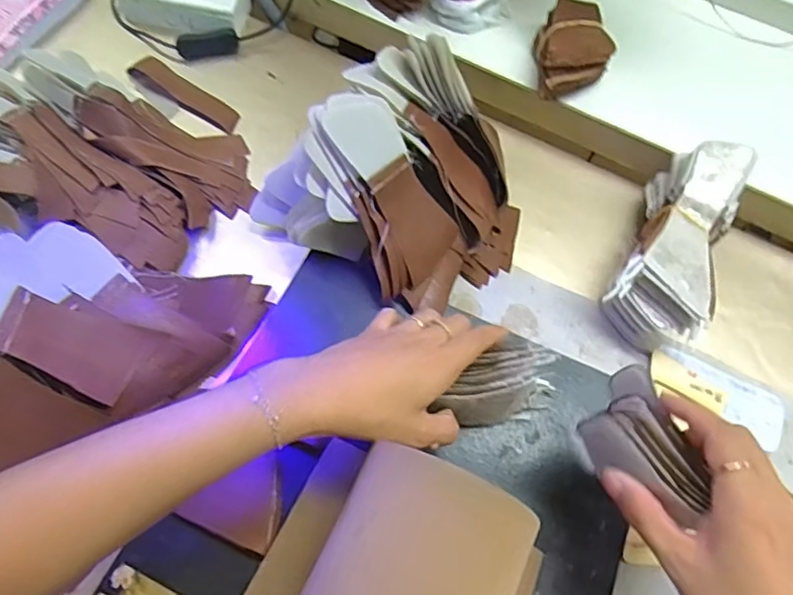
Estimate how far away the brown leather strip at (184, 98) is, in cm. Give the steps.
Edges: (135, 62), (235, 127)
Real span ≈ 11.6 cm
Span in pixels = √((235 - 135)² + (127 - 62)²) = 119 px
Focal length ≈ 570 px
Depth = focal length × real span / span in pixels = 570 × 11.6 / 119 = 55.6 cm
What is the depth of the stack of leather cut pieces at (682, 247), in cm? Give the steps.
Edges: (724, 141), (640, 351)
Real span ≈ 18.6 cm
Span in pixels = √((724 - 640)² + (351 - 141)²) = 226 px
Depth = focal length × real span / span in pixels = 570 × 18.6 / 226 = 46.9 cm
